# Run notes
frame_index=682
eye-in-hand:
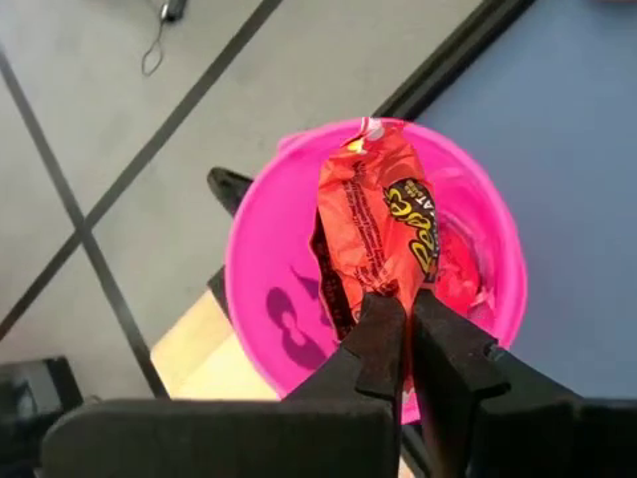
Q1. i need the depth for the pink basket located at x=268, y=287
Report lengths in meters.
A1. 0.26

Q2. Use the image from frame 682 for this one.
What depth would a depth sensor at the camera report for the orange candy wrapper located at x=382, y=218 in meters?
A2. 0.11

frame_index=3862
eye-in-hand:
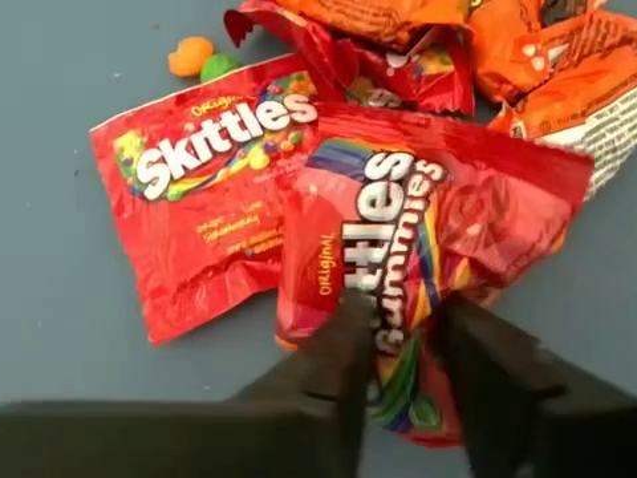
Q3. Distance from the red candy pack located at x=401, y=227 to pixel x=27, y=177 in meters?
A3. 0.13

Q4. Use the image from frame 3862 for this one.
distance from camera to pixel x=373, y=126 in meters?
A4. 0.11

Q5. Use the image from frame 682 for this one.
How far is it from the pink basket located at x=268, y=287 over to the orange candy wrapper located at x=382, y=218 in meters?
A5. 0.16

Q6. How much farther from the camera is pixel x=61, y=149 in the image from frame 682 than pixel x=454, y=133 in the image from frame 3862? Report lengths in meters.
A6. 1.89

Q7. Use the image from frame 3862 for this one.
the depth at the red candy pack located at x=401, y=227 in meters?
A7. 0.10

